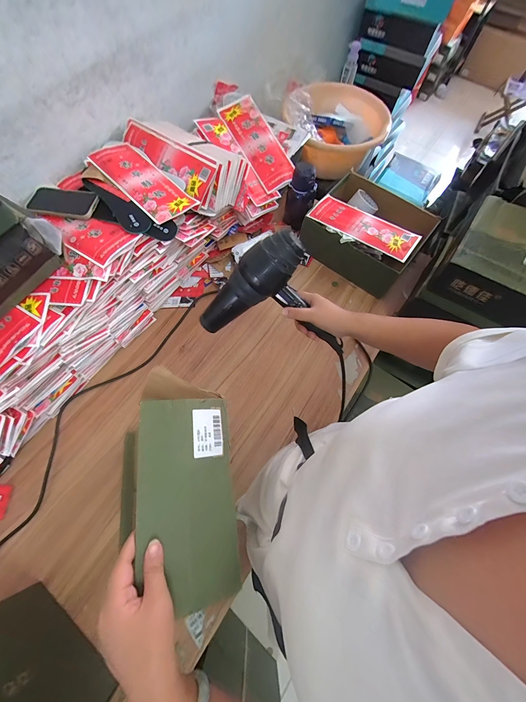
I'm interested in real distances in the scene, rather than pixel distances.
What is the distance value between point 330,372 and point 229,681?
1005 millimetres

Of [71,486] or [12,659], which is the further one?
[71,486]

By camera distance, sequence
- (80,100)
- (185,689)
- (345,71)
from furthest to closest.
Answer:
(345,71) > (80,100) > (185,689)

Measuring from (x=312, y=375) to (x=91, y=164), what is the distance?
2.549ft

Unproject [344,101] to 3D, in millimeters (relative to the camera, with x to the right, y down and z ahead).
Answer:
(345, -1049, 1125)

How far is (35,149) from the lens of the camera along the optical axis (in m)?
0.601

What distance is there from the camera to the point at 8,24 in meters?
0.484

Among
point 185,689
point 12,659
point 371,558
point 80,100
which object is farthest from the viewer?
point 80,100

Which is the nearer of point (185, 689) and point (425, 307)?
point (185, 689)

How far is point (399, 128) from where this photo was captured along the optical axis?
1827 millimetres

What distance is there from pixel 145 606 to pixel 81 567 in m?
0.461

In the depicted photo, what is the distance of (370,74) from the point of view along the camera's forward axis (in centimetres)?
145.7

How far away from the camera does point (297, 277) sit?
2.867 ft

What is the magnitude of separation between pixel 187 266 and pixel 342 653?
2.701 feet

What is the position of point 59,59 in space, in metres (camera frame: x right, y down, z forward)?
(-0.427, -0.611, 0.561)

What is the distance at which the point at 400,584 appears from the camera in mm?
174

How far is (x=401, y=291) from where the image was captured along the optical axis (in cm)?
83.4

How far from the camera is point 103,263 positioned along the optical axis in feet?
1.874

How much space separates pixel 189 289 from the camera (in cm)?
83.5

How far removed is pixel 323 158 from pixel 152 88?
0.604 meters

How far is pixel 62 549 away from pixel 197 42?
1.377m

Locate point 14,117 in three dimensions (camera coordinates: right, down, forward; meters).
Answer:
(-0.508, -0.477, 0.545)

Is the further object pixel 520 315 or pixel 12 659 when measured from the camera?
pixel 520 315
